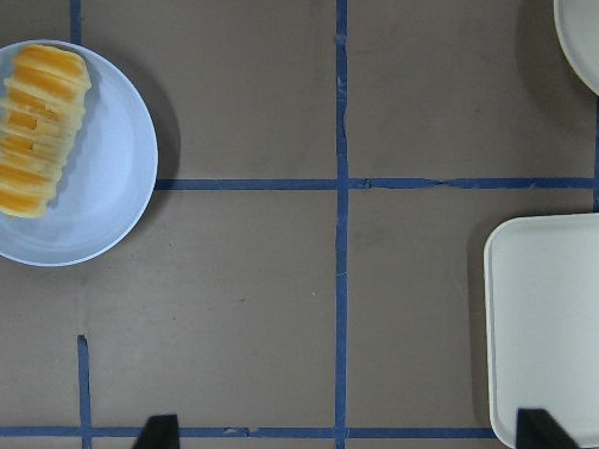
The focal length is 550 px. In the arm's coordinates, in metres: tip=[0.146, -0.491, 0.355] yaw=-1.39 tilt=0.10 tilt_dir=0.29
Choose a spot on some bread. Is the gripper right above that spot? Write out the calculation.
Bread: at (37, 124)
Where the gripper would land: (321, 279)
Gap right in the image ≈ -0.240 m
Gap up in the image ≈ 0.144 m
Image right, in the arm's axes = (cos(yaw), sin(yaw)) = (cos(-1.39), sin(-1.39)) = (0.180, -0.984)
Image up, in the arm's axes = (-sin(yaw), cos(yaw)) = (0.984, 0.180)
Move = gap right × image right + gap up × image up = -0.240 × (0.180, -0.984) + 0.144 × (0.984, 0.180) = (0.098, 0.262) m
Goal = tip + move = (0.146, -0.491) + (0.098, 0.262) = (0.244, -0.229) m
Length of the move = √(0.098² + 0.262²) = 0.280 m
Lined up (within 0.02 m)? 0.280 ≥ 0.02, so no
